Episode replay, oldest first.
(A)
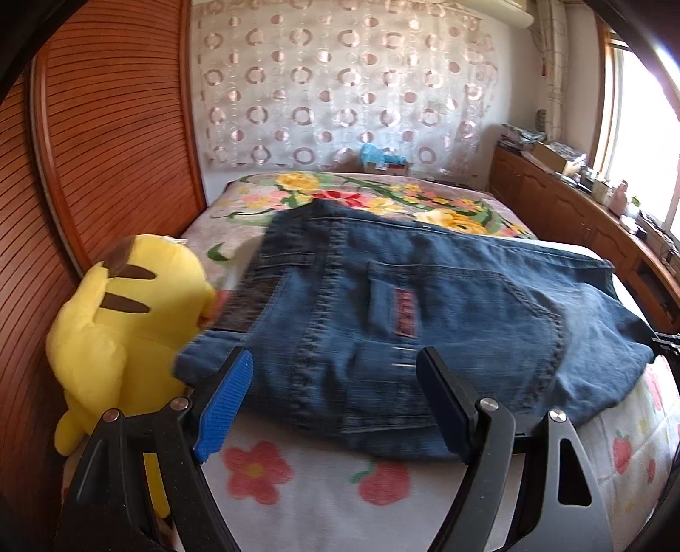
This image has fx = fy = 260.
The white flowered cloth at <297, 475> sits 0.12 meters from the camera.
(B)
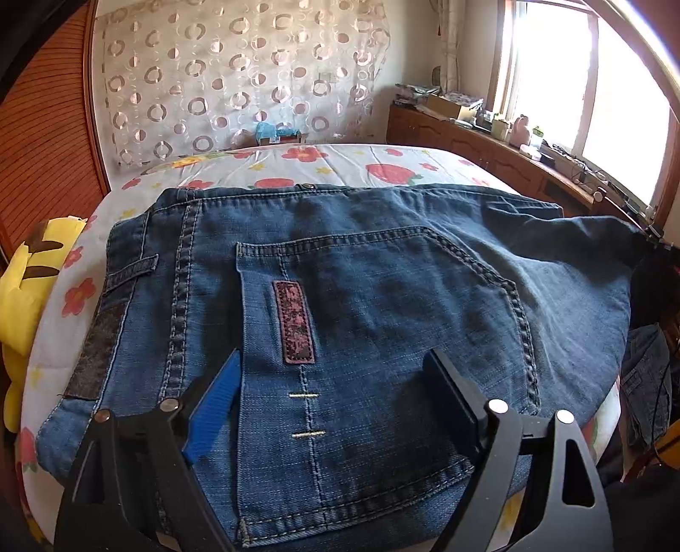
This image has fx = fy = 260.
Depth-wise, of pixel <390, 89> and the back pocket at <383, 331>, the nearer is the back pocket at <383, 331>.
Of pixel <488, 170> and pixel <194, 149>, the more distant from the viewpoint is pixel <194, 149>.
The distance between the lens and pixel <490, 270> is 0.15 meters.
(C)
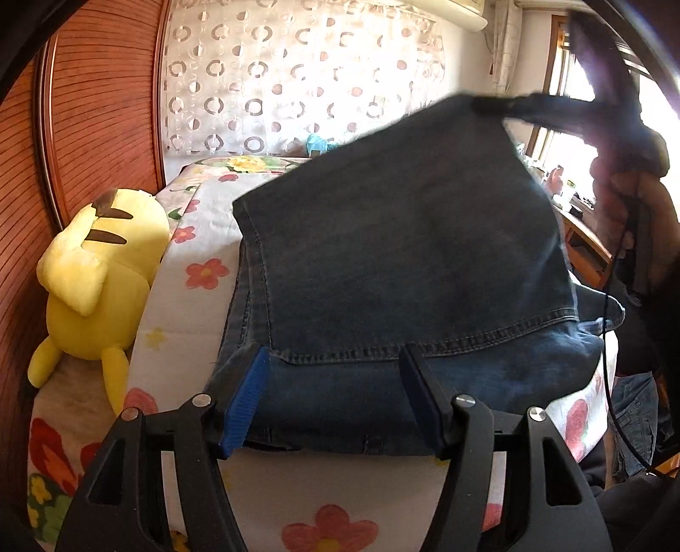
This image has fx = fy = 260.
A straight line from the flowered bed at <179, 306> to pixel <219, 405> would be 0.15 meters long.
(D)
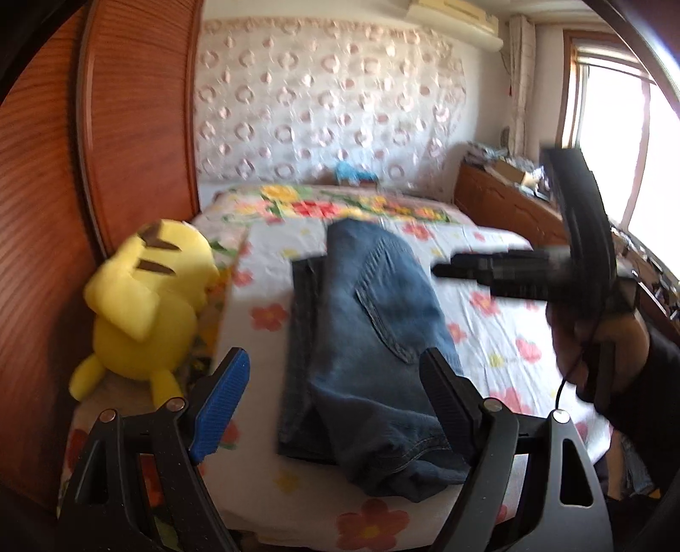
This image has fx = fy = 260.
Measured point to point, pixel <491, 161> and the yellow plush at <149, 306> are 2.26 meters apart.
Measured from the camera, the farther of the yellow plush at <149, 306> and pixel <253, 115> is pixel <253, 115>.
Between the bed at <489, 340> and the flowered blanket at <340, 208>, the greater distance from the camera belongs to the flowered blanket.
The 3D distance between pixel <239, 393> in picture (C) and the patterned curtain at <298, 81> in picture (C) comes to 2.06 meters.
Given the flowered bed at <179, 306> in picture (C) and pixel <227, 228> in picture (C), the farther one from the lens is pixel <227, 228> in picture (C).
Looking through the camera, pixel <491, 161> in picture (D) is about 1.64 meters away.
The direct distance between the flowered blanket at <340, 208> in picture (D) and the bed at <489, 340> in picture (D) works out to 1.06 meters.
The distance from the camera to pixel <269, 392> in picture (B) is 0.10 meters.
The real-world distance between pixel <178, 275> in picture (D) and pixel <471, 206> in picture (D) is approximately 2.14 meters.
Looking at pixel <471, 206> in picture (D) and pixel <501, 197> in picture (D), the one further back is pixel <471, 206> in picture (D).
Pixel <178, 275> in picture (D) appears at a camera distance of 0.47 meters.
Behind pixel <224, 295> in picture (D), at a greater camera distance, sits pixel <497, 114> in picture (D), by 1.06 meters.
